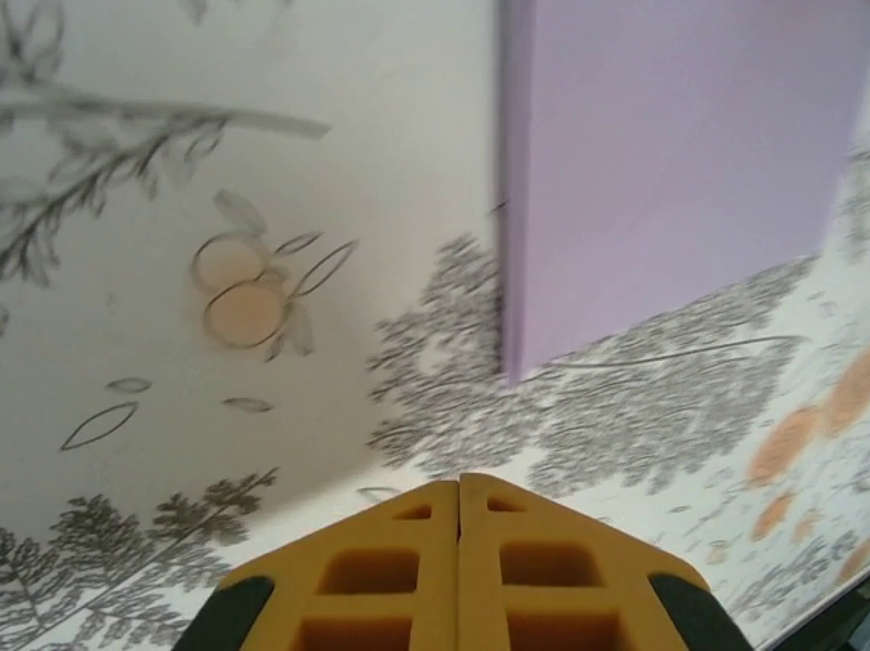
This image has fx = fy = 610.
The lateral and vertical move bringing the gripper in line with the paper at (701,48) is 1.6 inches right and 2.5 inches up.
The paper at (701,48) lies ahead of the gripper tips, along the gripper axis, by 1.5 inches.
